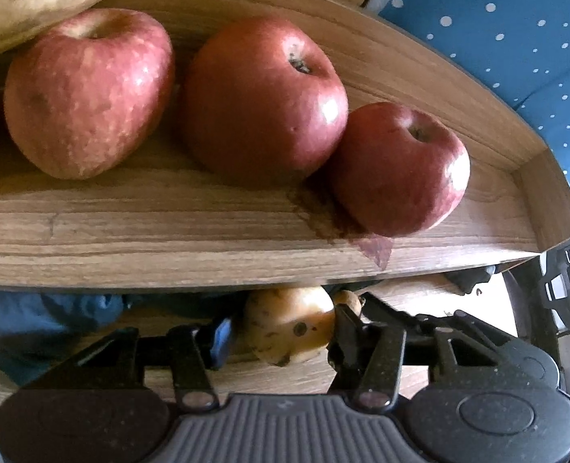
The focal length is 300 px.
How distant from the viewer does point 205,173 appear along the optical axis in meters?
0.120

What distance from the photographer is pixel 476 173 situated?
9.07 inches

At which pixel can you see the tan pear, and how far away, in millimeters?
(289, 325), 122 millimeters

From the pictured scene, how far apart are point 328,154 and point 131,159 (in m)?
0.077

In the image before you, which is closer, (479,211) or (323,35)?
(323,35)

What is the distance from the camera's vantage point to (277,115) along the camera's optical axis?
9.1cm

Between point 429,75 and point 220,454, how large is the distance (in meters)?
0.199

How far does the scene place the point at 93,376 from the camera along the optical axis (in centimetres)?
5.9

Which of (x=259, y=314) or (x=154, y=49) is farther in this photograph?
(x=259, y=314)

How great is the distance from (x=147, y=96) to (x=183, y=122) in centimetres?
2.4

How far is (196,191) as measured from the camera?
0.115 metres

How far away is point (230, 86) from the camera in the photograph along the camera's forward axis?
0.086m

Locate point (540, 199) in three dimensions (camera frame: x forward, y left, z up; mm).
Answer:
(248, -288, 38)

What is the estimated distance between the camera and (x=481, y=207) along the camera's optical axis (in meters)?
0.212

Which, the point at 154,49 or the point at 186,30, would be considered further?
the point at 186,30

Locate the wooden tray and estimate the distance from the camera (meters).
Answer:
(242, 242), 0.116 meters

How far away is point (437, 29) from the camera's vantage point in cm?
12.9

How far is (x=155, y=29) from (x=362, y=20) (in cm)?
9.7

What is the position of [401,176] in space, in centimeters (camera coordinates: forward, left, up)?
(10.8, -4.4, 2.1)
